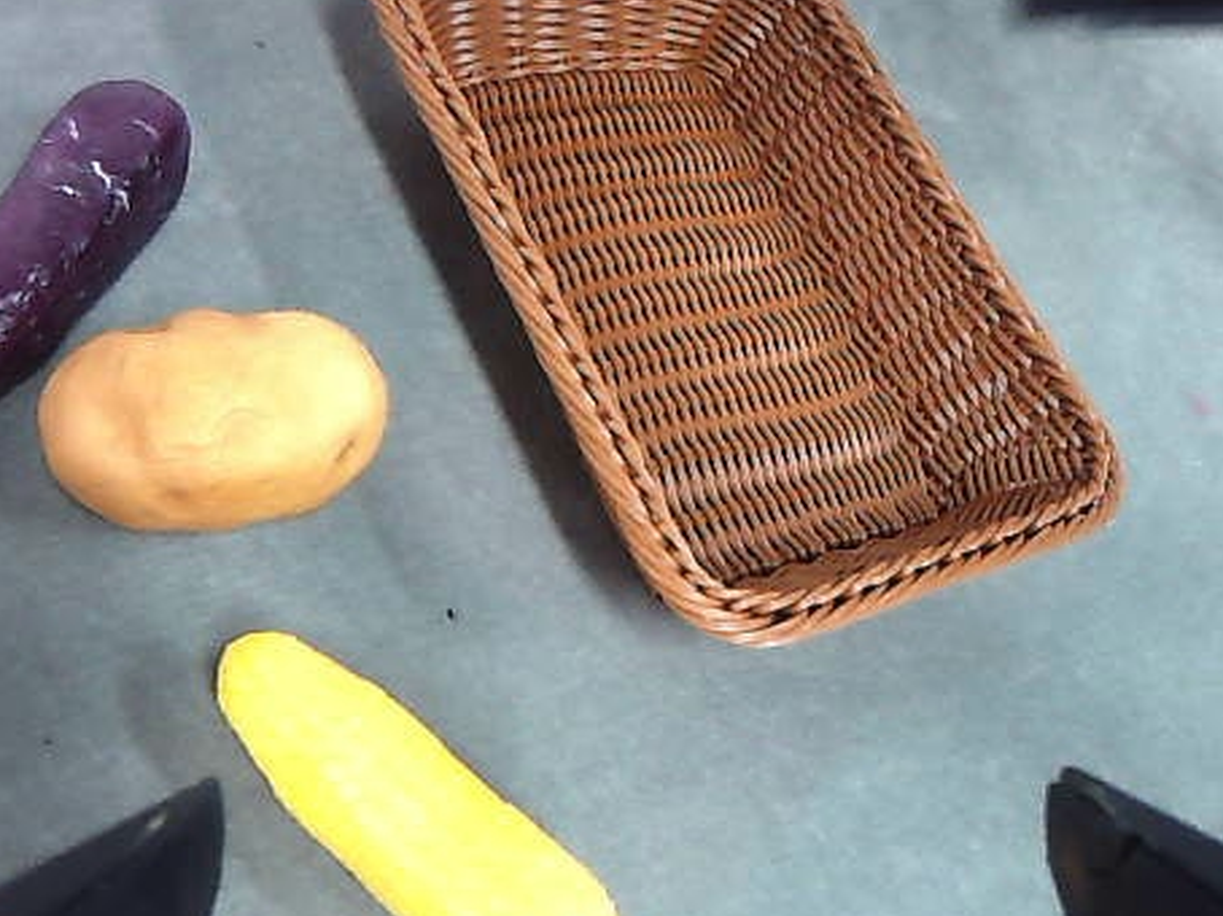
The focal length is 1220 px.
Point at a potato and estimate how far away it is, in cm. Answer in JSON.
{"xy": [214, 416], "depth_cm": 33.0}
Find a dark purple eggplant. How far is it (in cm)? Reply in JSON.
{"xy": [4, 278], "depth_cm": 35.0}
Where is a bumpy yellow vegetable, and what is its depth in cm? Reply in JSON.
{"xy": [418, 823], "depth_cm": 31.5}
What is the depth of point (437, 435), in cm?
41.9
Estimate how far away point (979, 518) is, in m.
0.440
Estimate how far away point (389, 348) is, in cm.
42.8
